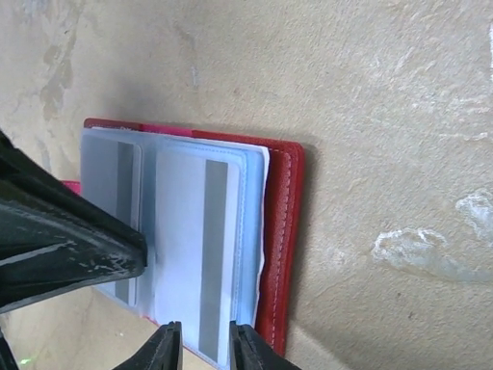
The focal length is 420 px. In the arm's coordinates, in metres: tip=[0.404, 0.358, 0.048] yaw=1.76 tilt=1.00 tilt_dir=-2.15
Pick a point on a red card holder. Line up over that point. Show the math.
Red card holder: at (284, 178)
Spot straight below the gripper: (246, 297)
Offset right in the picture: about 0.014 m
Offset up in the picture: about 0.046 m
Picture right, in the arm's axes = (cos(yaw), sin(yaw)) = (cos(1.76), sin(1.76)) = (-0.188, 0.982)
Picture up, in the arm's axes = (-sin(yaw), cos(yaw)) = (-0.982, -0.188)
Move = offset right * picture right + offset up * picture up = 0.014 * (-0.188, 0.982) + 0.046 * (-0.982, -0.188) = (-0.048, 0.005) m
Goal = tip + move = (0.404, 0.358) + (-0.048, 0.005) = (0.356, 0.363) m
Distance to move = sqrt((-0.048)^2 + 0.005^2) = 0.048 m
Lined up already (within 0.02 m)? 0.048 >= 0.02, so no
